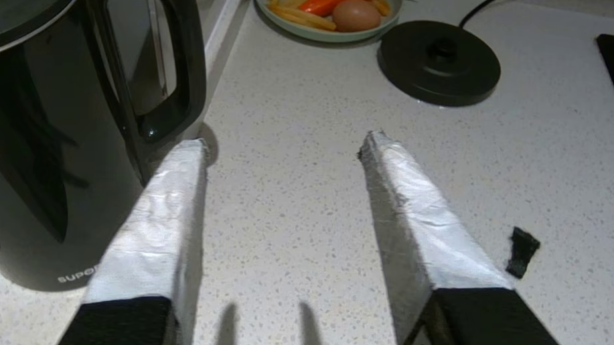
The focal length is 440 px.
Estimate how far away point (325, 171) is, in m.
0.429
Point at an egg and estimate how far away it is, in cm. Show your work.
Position in the image: (356, 15)
Edge pixels: (333, 16), (379, 13)
Apparent size = √((379 - 333)² + (16 - 13)²) = 46 px
Actual size ≈ 5.5 cm
Distance from the camera = focal length × actual size / apparent size = 440 × 5.5 / 46 = 52.6 cm
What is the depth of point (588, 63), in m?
0.546
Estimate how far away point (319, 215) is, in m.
0.399
